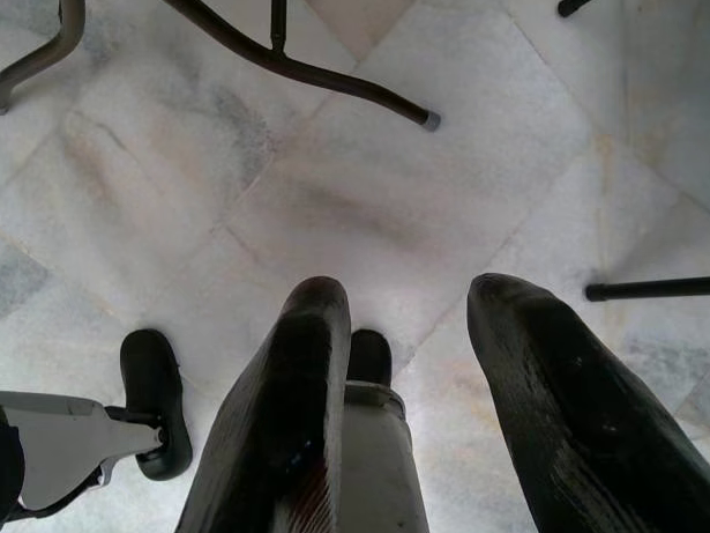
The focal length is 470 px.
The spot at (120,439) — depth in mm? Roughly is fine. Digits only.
473
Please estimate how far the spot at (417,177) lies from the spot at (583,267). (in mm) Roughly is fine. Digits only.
261
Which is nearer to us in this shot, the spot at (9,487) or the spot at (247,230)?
spot at (9,487)
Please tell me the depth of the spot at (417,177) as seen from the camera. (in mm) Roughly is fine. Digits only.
649
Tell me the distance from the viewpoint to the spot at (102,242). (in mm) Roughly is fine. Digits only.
652
